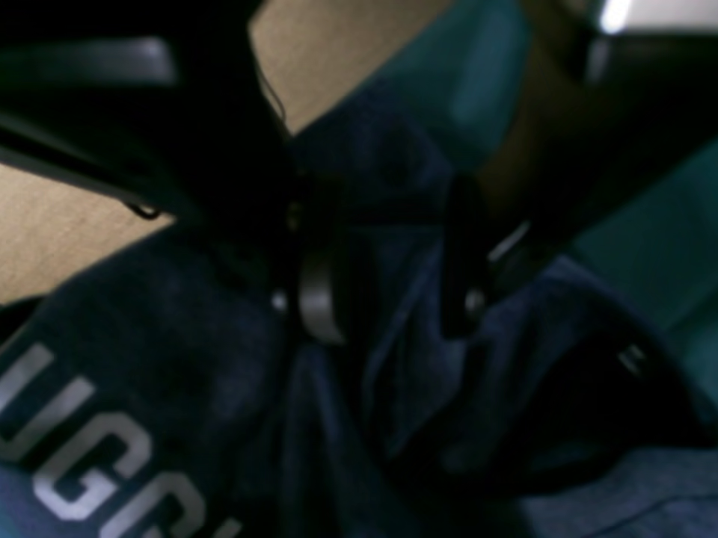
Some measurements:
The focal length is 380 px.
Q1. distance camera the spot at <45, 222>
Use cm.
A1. That's 108.8 cm.

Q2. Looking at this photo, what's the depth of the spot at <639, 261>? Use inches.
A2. 7.0 in or so.

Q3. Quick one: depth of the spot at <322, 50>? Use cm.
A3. Roughly 93.2 cm from the viewpoint.

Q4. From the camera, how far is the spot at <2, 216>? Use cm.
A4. I'd estimate 109.4 cm.

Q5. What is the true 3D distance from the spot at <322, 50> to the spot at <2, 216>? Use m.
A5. Best guess: 0.912 m.

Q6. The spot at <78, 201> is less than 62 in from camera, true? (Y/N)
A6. Y

